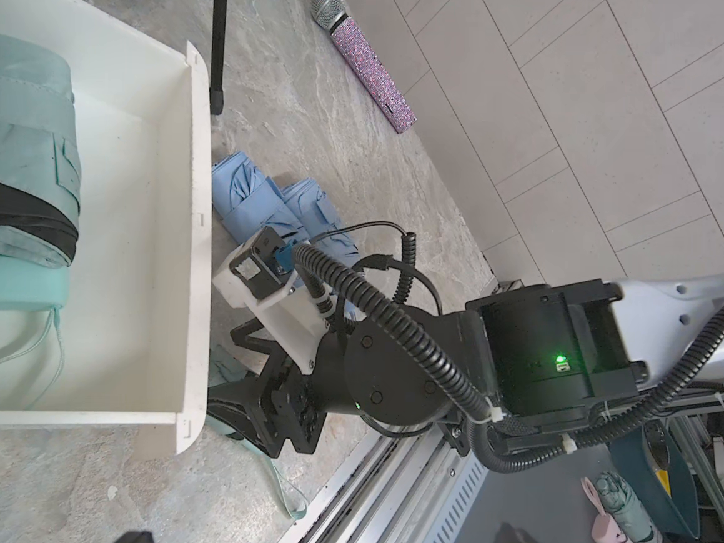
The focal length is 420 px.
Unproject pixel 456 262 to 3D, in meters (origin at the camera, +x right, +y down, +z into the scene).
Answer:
(0.159, -0.009, 0.739)

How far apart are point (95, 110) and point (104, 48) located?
0.056 metres

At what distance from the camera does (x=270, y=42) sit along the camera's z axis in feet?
1.969

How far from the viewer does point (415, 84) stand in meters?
0.841

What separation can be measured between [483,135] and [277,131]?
16.75 inches

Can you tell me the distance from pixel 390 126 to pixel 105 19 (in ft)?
1.704

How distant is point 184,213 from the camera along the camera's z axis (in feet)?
0.907

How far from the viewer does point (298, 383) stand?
29.2 centimetres

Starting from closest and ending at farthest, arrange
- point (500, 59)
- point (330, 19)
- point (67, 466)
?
1. point (67, 466)
2. point (330, 19)
3. point (500, 59)

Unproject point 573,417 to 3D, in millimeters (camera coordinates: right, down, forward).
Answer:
(106, 70, 216)

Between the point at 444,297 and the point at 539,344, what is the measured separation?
0.459 metres

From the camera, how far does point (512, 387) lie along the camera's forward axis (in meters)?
0.222

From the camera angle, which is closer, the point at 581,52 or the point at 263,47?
the point at 263,47

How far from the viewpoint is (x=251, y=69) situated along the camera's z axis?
55.3 centimetres

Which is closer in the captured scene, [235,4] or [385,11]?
[235,4]

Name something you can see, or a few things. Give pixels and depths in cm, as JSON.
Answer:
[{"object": "drawer", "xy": [193, 171], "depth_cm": 27.7}]

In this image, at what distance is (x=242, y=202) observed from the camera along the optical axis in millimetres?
428

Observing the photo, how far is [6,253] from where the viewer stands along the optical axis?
0.712 ft
